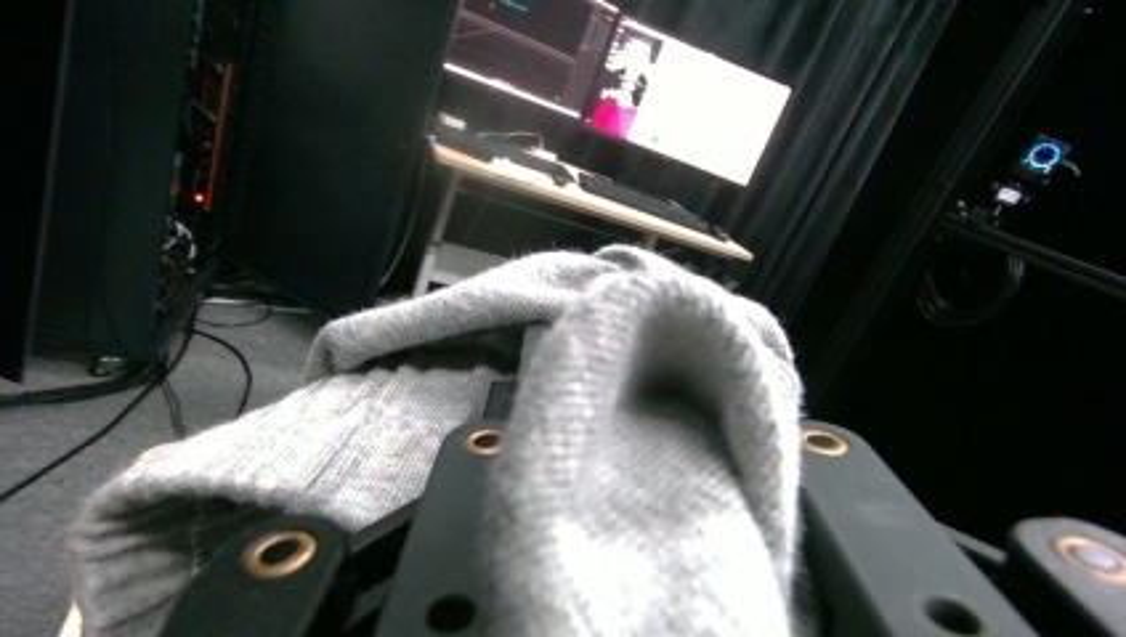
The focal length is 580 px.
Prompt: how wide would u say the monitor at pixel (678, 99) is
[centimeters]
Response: 31.1 centimeters.

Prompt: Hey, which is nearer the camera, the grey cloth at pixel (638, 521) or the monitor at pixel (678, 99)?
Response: The grey cloth.

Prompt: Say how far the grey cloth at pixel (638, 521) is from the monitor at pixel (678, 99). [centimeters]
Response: 190.9 centimeters.

